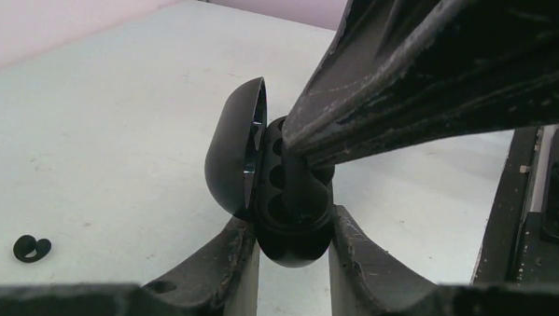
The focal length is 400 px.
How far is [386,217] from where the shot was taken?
1.240ft

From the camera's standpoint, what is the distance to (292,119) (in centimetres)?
10.2

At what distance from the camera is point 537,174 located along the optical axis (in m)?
0.419

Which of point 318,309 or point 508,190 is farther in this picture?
point 508,190

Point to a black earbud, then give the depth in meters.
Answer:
[31,249], 0.351 meters

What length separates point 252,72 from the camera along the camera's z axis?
24.42 inches

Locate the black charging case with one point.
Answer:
(275, 185)

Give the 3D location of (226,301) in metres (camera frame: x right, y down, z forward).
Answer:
(-0.009, 0.025, 0.070)

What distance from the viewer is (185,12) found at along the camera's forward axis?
0.838m

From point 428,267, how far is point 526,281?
0.078 metres

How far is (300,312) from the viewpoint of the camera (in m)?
0.302

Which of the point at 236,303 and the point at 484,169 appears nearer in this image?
the point at 236,303

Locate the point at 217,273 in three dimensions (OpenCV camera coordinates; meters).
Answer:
(-0.013, 0.024, 0.085)

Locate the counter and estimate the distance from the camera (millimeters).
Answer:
(112,127), 506 millimeters

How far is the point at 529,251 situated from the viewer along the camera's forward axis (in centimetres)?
33.7

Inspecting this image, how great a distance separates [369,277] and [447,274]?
28.4cm

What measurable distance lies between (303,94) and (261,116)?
0.136ft

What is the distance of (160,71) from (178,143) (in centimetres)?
19.7

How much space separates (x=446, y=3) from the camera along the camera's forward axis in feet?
0.174

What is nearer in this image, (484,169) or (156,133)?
(484,169)
